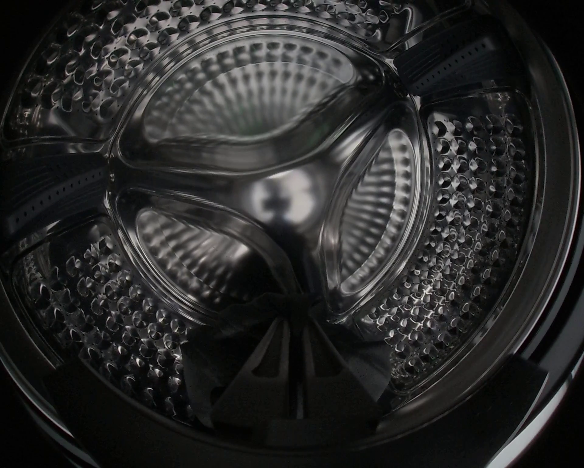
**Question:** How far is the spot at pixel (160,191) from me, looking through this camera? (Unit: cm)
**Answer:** 15.5 cm

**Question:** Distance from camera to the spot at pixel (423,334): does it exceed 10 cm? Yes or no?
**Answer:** yes

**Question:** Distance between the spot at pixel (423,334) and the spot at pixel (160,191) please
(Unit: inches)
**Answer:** 19.0 in

